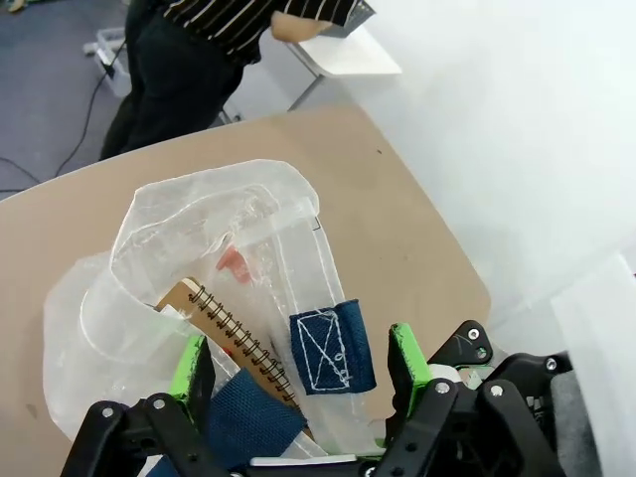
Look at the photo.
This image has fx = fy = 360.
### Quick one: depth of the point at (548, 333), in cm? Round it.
The point at (548, 333) sits about 123 cm away.

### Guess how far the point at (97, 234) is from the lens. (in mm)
Around 321 mm.

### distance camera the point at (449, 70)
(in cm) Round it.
Its depth is about 117 cm.

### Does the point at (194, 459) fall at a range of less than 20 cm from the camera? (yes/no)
Yes

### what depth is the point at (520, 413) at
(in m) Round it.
Somewhere near 0.08 m.

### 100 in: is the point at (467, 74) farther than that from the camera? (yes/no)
No

